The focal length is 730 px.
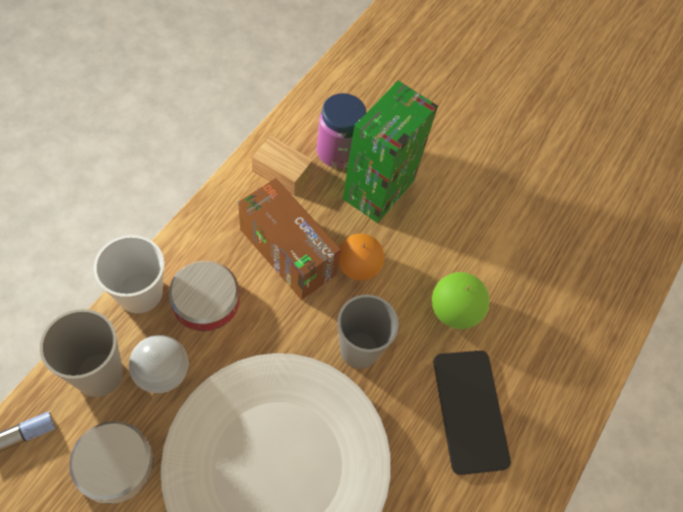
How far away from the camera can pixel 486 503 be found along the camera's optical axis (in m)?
0.85

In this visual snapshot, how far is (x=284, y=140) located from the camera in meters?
1.05

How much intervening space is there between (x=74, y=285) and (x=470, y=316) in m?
1.25

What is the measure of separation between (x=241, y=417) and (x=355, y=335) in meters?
0.17

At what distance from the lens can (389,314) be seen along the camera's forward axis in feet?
2.81

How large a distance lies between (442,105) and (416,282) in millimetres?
305

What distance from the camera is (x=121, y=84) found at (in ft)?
6.97

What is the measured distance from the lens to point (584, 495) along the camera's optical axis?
1704mm

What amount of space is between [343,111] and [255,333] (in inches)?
12.27

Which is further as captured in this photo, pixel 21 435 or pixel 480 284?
pixel 480 284

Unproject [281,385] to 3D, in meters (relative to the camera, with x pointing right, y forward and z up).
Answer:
(-0.072, 0.881, -0.156)

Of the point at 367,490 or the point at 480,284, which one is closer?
the point at 367,490

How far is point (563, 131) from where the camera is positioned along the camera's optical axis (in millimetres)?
1107

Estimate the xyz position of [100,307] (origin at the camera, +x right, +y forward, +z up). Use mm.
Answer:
(-299, 917, -64)

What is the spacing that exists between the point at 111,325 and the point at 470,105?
627 mm

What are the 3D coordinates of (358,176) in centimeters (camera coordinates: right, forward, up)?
(2.2, 94.6, 10.3)

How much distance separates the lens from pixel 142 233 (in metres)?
1.92

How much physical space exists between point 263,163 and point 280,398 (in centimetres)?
32.0

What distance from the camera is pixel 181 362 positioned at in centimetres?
84.1

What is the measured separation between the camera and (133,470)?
79.9 centimetres
